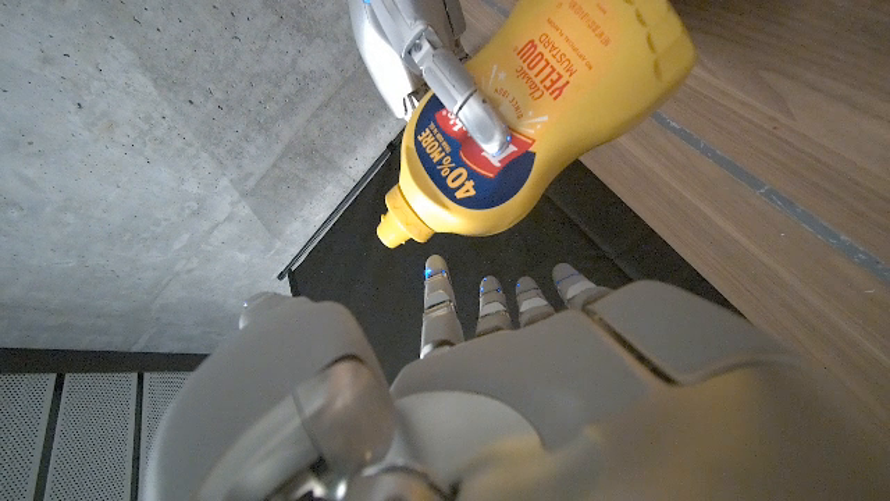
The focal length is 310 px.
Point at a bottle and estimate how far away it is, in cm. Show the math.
Pixel: (467, 187)
Edges: (473, 59), (563, 169)
Size in the image = sqrt((563 - 473)**2 + (169 - 59)**2) = 142 px
Real size ~ 8.1 cm
Distance = focal length * real size / size in the image = 310 * 8.1 / 142 = 17.7 cm
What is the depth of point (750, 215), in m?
0.294
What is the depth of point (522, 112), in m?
0.178
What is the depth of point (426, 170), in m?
0.186
